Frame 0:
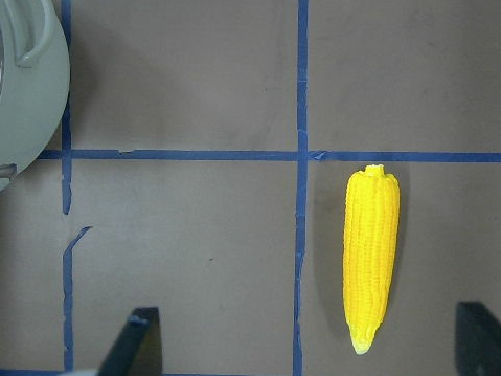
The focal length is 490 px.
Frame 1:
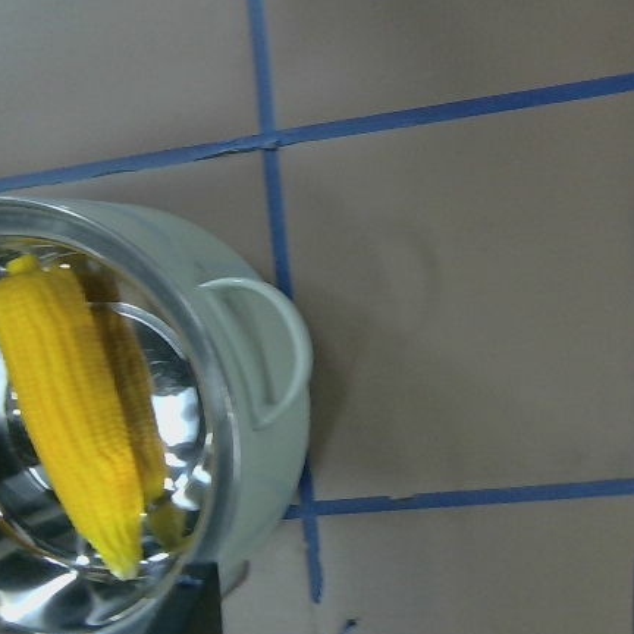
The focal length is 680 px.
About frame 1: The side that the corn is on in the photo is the left.
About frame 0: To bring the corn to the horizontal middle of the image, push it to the left.
